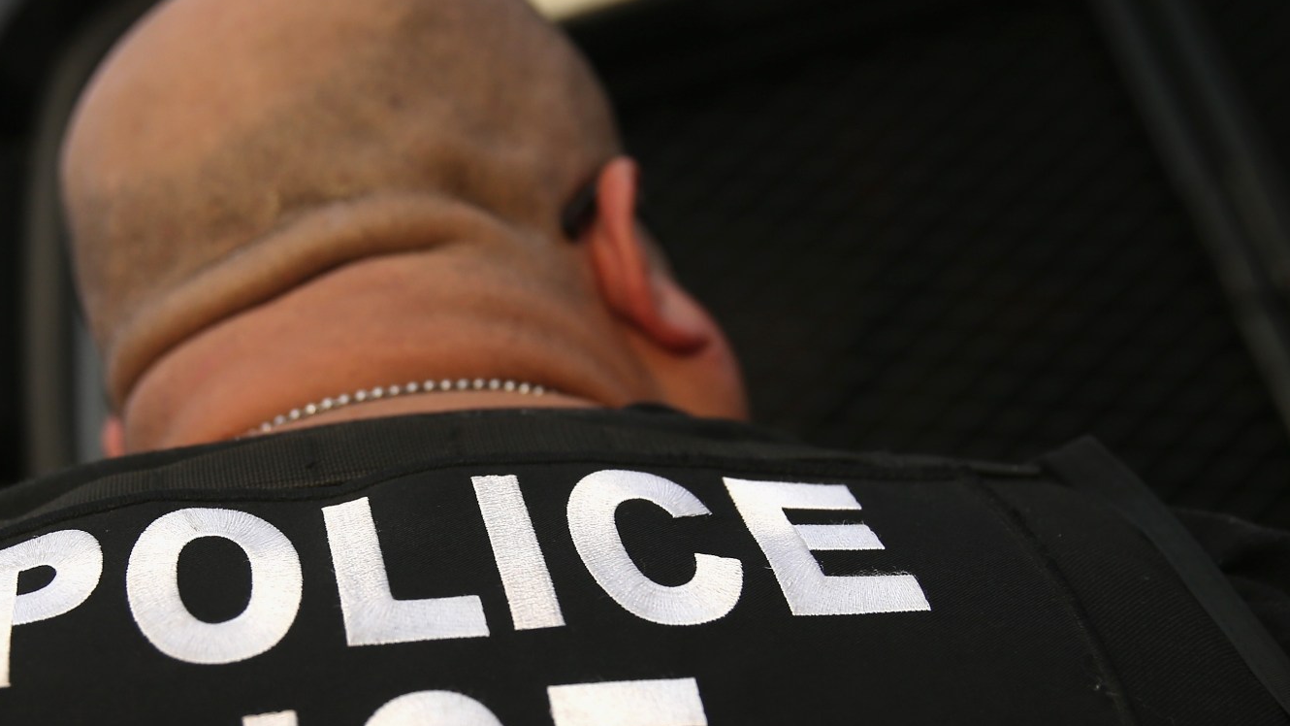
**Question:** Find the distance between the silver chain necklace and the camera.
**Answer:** 68.0 centimetres

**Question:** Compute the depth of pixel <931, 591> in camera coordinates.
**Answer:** 53.8 centimetres

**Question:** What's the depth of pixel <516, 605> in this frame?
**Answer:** 51.7 centimetres

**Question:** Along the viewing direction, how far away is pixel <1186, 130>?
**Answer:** 95.4 centimetres

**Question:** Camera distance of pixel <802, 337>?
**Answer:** 98.7 centimetres

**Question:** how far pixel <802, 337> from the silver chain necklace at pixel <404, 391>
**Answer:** 36.6 centimetres

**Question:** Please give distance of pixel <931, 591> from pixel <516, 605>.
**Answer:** 11.8 centimetres

